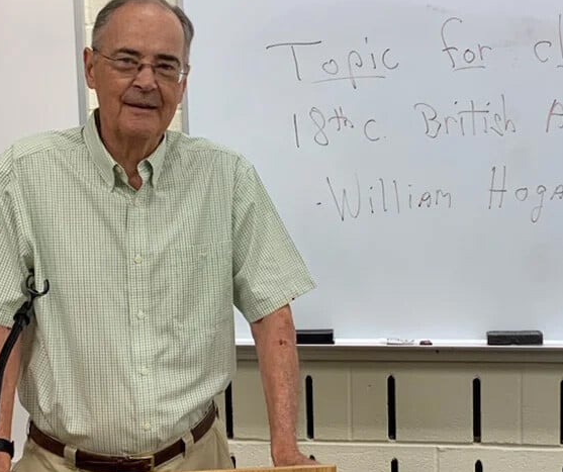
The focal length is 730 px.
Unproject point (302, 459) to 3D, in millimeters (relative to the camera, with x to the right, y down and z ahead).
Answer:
(34, 359, 1161)

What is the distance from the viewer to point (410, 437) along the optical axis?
1.72 meters

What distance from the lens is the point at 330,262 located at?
1739mm

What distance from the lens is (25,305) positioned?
1.14m

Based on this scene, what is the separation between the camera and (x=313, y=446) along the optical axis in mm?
1760

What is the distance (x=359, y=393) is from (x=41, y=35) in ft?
3.79

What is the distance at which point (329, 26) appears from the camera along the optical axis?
1.70m

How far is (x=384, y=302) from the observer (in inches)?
67.4

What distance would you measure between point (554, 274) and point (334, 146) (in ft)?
1.93

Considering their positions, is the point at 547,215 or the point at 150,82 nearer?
the point at 150,82

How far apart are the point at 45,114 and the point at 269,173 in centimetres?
57

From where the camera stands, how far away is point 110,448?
4.25ft

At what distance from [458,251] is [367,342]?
0.99ft

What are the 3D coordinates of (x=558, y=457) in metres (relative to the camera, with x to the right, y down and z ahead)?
(0.65, 0.52, 1.66)

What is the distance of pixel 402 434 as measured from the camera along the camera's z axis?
1.73m

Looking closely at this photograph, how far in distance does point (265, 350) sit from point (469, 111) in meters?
0.74

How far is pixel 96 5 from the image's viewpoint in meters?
1.82

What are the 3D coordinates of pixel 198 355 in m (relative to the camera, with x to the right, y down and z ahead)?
(-0.15, 0.22, 1.34)

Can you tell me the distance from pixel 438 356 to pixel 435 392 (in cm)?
9

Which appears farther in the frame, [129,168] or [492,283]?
[492,283]
